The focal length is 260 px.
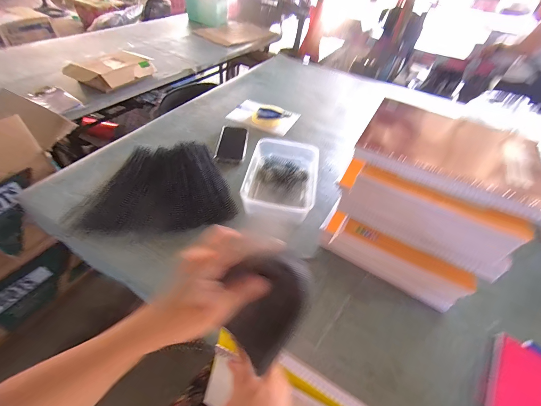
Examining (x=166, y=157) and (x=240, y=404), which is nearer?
(x=240, y=404)

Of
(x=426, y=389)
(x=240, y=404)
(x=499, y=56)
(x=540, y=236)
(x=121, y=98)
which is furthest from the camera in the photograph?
(x=499, y=56)

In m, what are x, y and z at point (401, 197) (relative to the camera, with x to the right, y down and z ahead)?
(0.186, -0.007, 0.367)

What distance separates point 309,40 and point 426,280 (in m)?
2.399

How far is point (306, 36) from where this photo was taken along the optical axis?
2232mm

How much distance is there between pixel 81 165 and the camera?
0.673m

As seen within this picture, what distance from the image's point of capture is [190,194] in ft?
2.025

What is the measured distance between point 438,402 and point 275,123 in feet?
2.493

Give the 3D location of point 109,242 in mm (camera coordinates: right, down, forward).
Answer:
(-339, 83, 546)

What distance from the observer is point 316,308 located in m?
0.451

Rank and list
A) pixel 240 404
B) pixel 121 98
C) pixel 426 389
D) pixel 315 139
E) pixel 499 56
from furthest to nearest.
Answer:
pixel 499 56, pixel 121 98, pixel 315 139, pixel 426 389, pixel 240 404

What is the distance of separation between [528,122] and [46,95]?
197.7cm

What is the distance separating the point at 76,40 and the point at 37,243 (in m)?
1.500

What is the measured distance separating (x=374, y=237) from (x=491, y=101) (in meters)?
1.040

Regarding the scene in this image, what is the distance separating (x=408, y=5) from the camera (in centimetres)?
162.6

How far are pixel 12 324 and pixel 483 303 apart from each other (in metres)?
1.610

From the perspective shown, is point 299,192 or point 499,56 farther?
point 499,56

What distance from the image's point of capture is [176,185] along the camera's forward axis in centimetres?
62.8

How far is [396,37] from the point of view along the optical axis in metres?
1.746

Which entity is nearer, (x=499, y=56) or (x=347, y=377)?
(x=347, y=377)

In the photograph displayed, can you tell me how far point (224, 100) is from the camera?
3.175ft

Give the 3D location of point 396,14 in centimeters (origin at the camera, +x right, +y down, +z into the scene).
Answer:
(87.4, -130.6, 179.6)

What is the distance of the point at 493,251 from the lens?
323 millimetres
